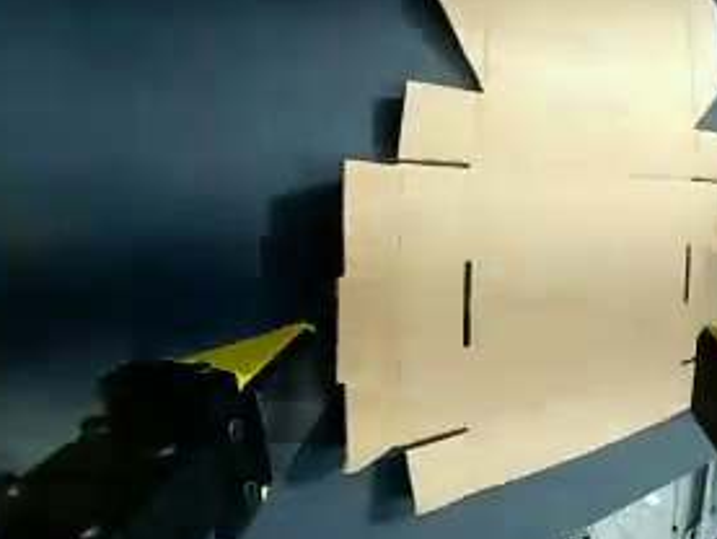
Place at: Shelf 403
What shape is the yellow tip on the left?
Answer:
It is a pointed triangle.
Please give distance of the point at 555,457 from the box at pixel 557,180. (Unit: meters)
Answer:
0.169
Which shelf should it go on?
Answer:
It should go on shelf 403.
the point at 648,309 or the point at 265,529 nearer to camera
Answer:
point at 265,529
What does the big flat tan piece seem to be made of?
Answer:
Thin cardboard
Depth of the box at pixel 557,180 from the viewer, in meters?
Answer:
0.283
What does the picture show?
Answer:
An unfolded tan cardboard box lies flat on a dark blue-grey surface, with a black gripper part with a yellow tip at the lower left.
